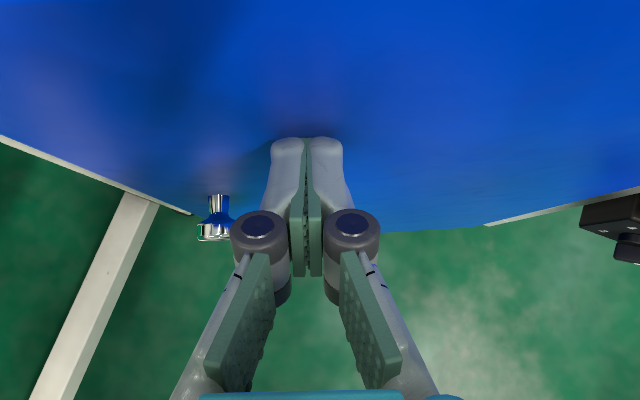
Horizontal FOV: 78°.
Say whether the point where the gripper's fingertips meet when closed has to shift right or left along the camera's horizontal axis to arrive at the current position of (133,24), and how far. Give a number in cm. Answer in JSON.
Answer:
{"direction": "left", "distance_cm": 3.0}

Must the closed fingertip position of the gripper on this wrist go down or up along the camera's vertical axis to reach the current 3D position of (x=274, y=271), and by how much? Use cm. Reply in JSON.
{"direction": "down", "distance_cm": 2.3}

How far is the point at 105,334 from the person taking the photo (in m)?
0.73

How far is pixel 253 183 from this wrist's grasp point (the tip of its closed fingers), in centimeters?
8.2

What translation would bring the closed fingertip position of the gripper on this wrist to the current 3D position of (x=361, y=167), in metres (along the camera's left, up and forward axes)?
(-0.024, 0.011, 0.055)

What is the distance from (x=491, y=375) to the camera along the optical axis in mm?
719

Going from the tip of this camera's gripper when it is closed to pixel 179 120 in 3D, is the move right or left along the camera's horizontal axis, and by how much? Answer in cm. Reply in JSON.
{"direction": "left", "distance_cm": 3.8}

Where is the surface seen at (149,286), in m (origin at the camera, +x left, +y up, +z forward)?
(0.320, -0.163, 0.742)

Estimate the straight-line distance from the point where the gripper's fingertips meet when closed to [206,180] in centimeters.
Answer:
8.1

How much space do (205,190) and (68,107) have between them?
0.12m

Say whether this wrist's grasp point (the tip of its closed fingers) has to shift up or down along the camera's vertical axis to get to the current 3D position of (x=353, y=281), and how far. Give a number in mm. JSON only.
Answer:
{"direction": "down", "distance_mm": 23}

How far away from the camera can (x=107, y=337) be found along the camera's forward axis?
0.73 metres

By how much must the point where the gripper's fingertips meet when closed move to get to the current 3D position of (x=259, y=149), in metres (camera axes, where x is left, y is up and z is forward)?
(0.019, 0.015, 0.016)

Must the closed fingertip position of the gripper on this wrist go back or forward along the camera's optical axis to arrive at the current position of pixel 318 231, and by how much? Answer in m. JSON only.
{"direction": "back", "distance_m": 0.028}

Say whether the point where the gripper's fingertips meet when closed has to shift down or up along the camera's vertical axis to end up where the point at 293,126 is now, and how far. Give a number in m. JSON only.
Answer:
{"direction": "up", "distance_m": 0.020}

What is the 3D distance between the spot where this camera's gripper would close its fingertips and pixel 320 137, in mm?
18

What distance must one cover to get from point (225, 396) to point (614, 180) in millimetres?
308

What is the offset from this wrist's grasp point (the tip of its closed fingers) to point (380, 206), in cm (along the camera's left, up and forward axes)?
(-5.5, -1.0, 19.4)

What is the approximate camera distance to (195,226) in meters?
0.76

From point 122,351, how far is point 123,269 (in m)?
0.25
